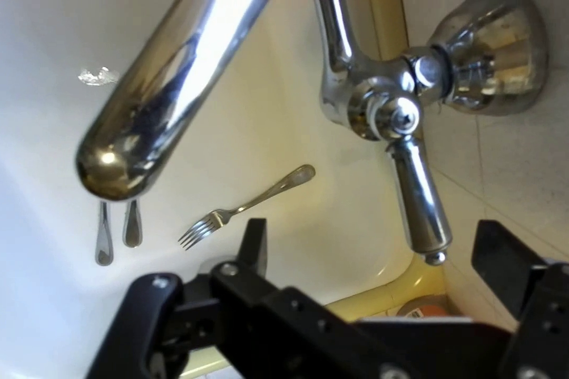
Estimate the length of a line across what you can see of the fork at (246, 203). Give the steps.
Real size ≈ 22.1 cm
Edges: (178, 242), (312, 166)
Size in pixels = √((312 - 178)² + (242 - 166)²) = 154 px
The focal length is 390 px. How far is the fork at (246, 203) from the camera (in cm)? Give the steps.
Depth = focal length × real size / size in pixels = 390 × 22.1 / 154 = 56.0 cm
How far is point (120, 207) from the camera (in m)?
0.525
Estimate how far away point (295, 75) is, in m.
0.495
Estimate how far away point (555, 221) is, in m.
0.223
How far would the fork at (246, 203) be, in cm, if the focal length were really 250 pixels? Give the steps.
Depth = focal length × real size / size in pixels = 250 × 22.1 / 154 = 35.9 cm
